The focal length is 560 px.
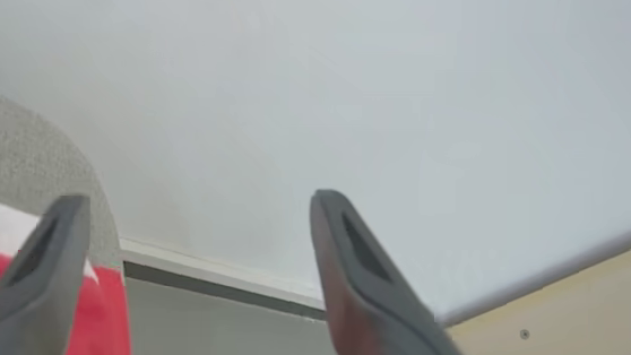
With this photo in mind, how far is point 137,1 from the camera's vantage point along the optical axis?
0.344 meters

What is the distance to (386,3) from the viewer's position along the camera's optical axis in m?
0.394

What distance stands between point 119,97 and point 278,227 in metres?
0.221

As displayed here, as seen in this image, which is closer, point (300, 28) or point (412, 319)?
point (412, 319)

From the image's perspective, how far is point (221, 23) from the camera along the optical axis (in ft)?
1.214

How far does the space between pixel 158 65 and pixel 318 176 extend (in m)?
0.188

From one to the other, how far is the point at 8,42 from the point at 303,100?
218 mm

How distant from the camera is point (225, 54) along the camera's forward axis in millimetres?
390

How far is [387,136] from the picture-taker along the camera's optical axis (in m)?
0.493

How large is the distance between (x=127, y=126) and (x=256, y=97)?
0.103m

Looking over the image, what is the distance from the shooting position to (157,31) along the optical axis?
0.363 metres

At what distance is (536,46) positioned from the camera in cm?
47.7

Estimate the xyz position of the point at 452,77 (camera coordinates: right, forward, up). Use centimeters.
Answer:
(10.5, 46.1, 7.8)

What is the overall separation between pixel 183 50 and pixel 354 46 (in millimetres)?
123

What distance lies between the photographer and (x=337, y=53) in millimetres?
413

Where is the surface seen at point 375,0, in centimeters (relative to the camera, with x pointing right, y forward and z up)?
(3.9, 38.9, 11.9)

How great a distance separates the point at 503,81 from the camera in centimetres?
49.4

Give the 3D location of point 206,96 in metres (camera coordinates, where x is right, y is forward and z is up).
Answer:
(-0.083, 0.413, 0.061)

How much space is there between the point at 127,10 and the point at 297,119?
161 millimetres
